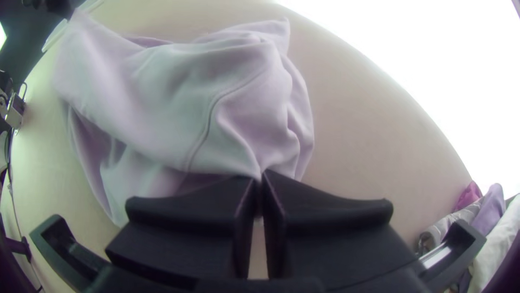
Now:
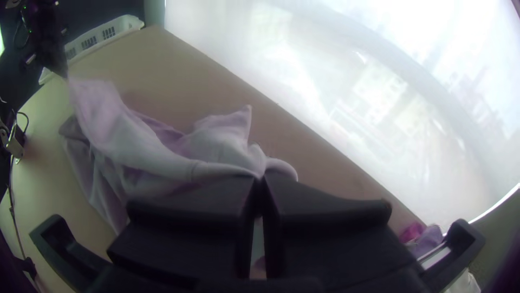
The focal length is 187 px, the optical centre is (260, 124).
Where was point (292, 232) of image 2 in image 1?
on the gripper
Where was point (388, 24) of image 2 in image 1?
out of view
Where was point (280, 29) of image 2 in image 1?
out of view
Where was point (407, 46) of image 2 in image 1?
out of view
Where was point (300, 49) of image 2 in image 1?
out of view
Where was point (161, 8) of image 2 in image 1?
out of view
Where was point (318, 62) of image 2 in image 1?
out of view
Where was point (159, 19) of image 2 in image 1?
out of view
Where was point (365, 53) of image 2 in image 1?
out of view
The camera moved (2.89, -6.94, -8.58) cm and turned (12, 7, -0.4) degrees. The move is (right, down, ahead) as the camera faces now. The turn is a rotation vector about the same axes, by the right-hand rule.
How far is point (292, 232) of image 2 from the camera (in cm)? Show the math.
Match in image 1: it moves with the camera, so can't triangulate
Depth ≈ 3.8 cm
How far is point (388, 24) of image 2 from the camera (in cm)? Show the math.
Match in image 1: out of view, so can't triangulate
Depth ≈ 34.3 cm
